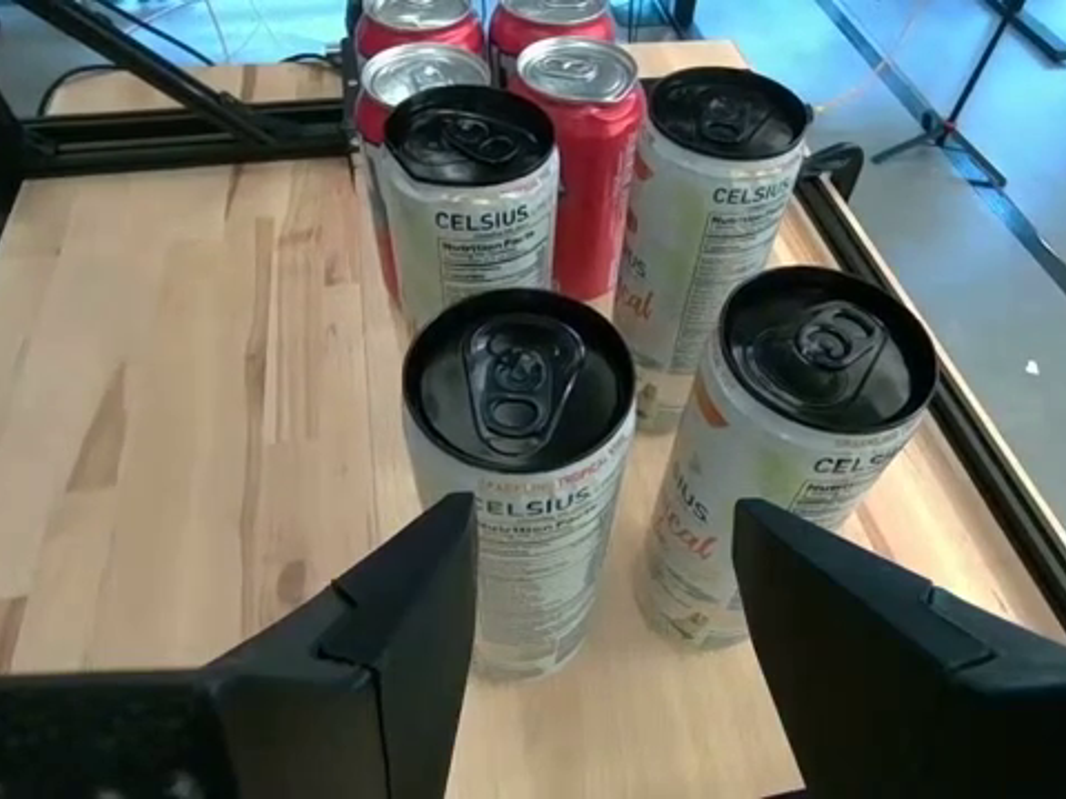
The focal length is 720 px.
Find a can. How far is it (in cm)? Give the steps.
Pixel: (516, 373)
Edges: (418, 487), (620, 479)
Apparent size = √((620 − 418)² + (487 − 479)²) = 202 px
True size ≈ 4.9 cm
Depth = focal length × true size / apparent size = 720 × 4.9 / 202 = 17.5 cm
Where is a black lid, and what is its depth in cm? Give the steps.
Pixel: (467, 132)
Edges: (387, 135), (551, 135)
Apparent size = 551 − 387 = 164 px
True size ≈ 5.1 cm
Depth = focal length × true size / apparent size = 720 × 5.1 / 164 = 22.4 cm
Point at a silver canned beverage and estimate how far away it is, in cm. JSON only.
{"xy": [818, 373], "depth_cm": 17.4}
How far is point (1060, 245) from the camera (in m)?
2.018
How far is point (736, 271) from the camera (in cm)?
26.2
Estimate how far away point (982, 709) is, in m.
0.055
